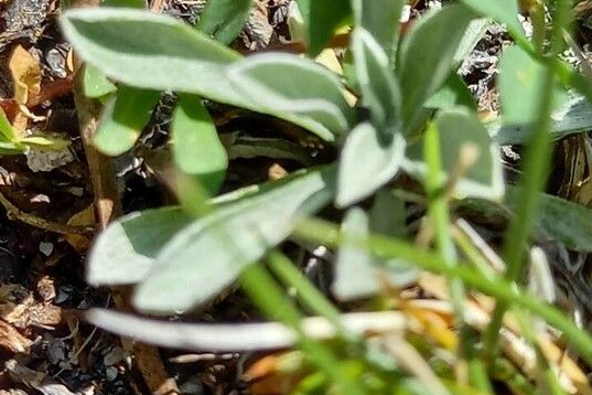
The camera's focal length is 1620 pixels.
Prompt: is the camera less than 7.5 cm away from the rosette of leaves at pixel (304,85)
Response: no

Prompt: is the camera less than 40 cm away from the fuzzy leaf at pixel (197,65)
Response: yes

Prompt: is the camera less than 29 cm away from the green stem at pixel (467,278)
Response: yes

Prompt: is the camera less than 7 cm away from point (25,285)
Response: no

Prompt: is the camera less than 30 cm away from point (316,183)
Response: yes

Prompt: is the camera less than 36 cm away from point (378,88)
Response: yes

